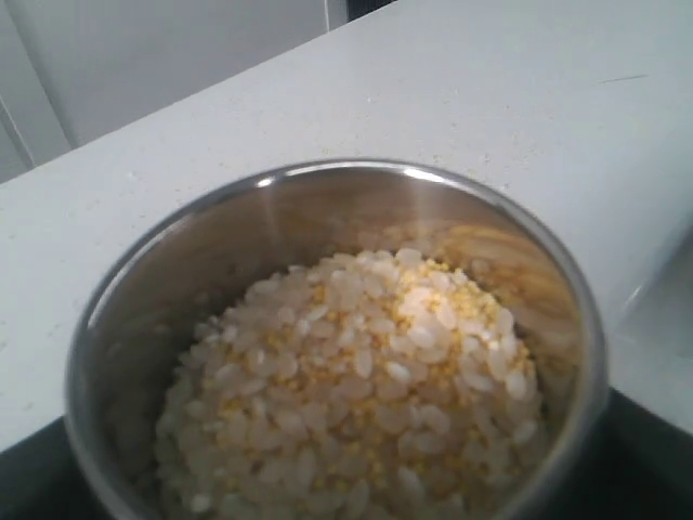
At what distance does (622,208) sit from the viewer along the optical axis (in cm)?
26.5

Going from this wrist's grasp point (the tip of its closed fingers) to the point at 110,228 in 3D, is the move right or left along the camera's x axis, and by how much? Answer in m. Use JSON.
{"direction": "left", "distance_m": 0.133}

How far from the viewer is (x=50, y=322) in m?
0.246

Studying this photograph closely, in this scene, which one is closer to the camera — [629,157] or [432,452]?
[432,452]

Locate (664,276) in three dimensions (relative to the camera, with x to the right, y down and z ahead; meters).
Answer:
(0.133, 0.017, 0.225)

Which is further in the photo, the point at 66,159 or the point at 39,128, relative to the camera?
the point at 39,128

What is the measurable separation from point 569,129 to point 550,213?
0.290 feet

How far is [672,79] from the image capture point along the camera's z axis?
0.363 m

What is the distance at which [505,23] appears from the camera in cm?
48.6

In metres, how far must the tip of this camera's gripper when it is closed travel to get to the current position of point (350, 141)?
0.251

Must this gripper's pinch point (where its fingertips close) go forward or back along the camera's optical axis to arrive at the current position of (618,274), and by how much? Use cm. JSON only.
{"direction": "forward", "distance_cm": 11.1}

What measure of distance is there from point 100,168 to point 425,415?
33.1cm

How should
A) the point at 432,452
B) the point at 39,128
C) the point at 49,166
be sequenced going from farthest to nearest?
the point at 39,128
the point at 49,166
the point at 432,452

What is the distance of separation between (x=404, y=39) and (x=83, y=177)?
301mm

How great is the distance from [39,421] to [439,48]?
0.399 metres

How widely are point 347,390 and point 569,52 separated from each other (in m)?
0.405

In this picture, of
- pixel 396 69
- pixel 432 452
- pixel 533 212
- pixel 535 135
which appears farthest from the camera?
pixel 396 69

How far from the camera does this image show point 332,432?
0.080 metres

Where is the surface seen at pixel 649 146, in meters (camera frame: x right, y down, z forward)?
(0.171, -0.050, 0.303)

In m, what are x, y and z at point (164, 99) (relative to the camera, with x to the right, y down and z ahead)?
(-0.297, -0.225, 0.880)

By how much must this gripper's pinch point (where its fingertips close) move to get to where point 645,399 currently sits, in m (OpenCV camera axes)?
(0.101, 0.023, 0.063)

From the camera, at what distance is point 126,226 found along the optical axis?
30.0 cm

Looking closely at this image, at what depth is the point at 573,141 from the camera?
1.043 feet

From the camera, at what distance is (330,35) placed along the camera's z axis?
0.526 metres

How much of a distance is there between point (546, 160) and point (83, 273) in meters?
0.256

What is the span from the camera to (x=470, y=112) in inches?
14.25

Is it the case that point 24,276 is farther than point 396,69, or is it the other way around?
point 396,69
